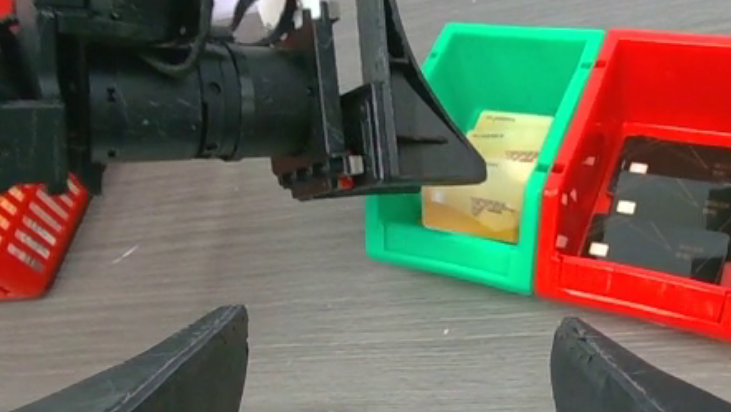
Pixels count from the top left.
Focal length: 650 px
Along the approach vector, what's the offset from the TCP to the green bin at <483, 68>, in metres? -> 0.339 m
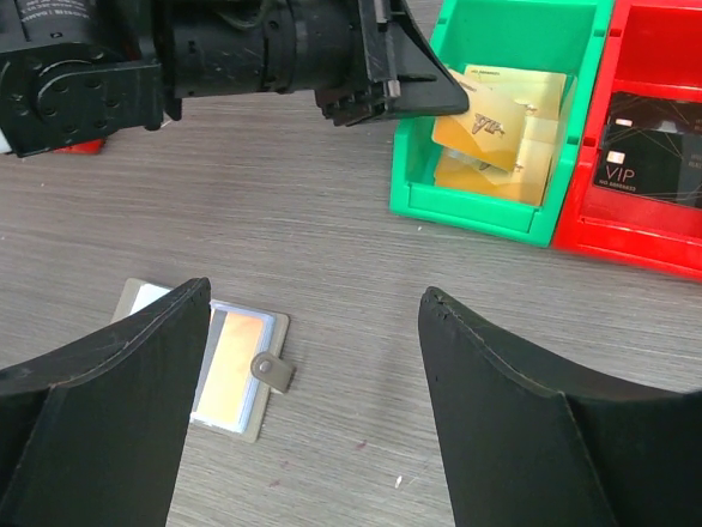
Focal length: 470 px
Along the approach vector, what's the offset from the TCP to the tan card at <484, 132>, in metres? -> 0.203 m
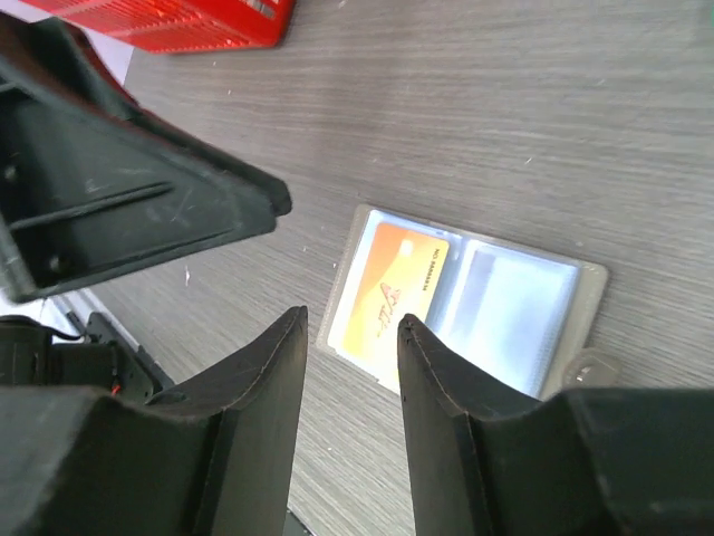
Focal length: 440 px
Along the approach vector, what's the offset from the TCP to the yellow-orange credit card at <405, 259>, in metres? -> 0.087 m
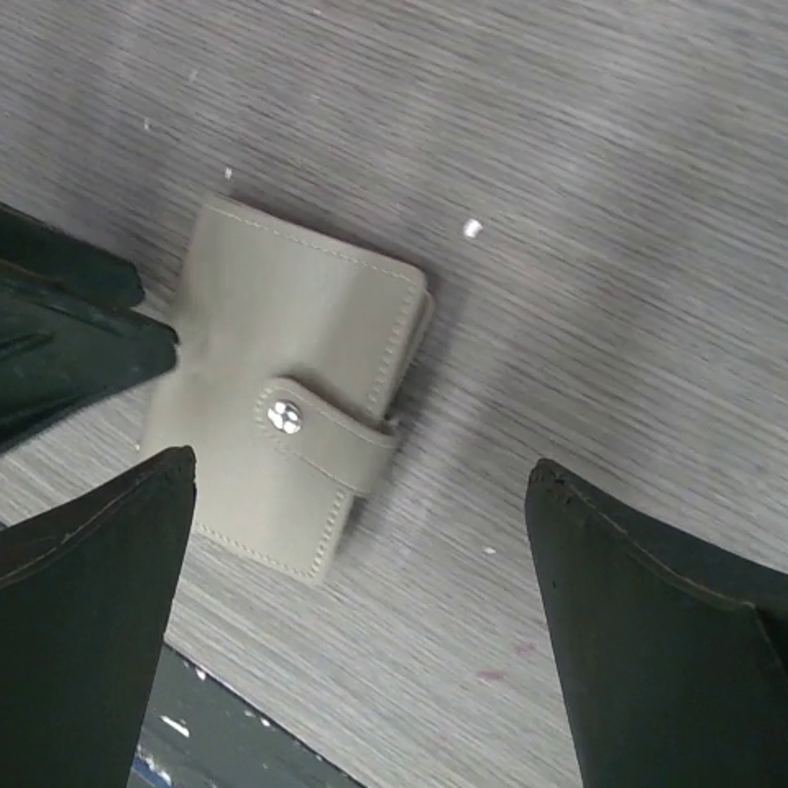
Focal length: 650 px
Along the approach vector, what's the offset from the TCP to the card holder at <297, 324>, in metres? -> 0.050 m
